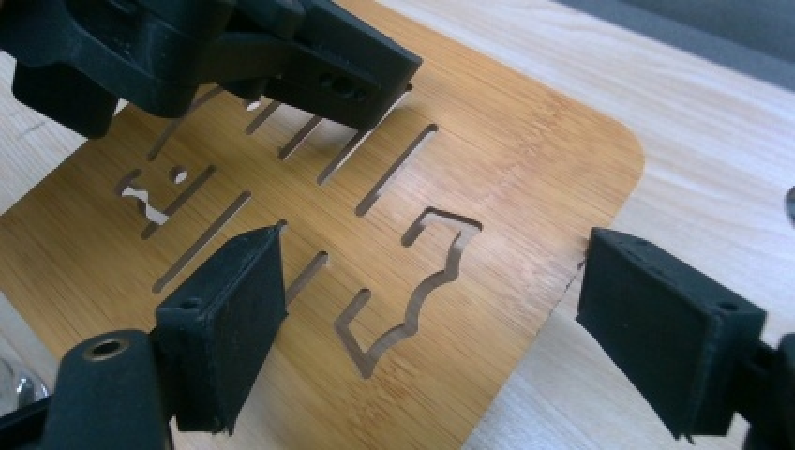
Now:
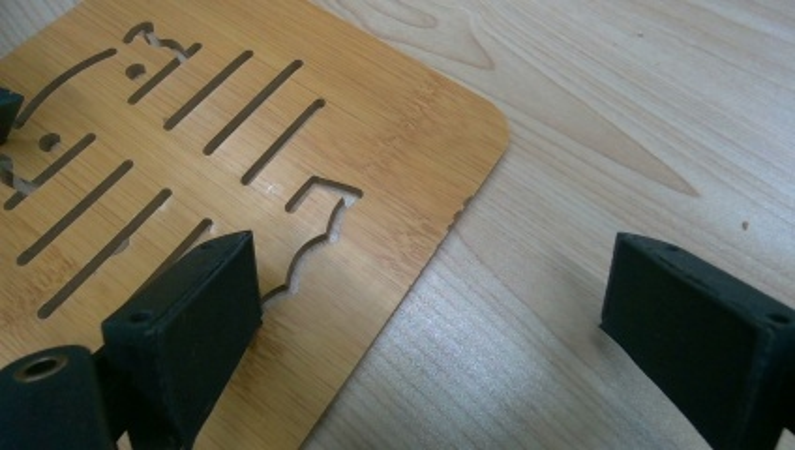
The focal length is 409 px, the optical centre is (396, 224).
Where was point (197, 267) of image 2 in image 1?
on the gripper
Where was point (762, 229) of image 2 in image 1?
hidden
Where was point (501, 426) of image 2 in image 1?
out of view
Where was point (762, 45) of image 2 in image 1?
[679, 196]
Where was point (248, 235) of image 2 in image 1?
on the gripper
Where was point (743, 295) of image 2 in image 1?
on the gripper
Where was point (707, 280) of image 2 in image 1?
on the gripper
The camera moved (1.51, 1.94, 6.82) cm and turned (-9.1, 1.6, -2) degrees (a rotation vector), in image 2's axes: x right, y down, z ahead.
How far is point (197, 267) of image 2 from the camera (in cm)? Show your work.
Same point in image 1: it moves with the camera, so can't triangulate
Estimated depth ≈ 7.0 cm
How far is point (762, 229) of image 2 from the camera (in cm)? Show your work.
Same point in image 1: hidden, so can't triangulate
Estimated depth ≈ 11.5 cm
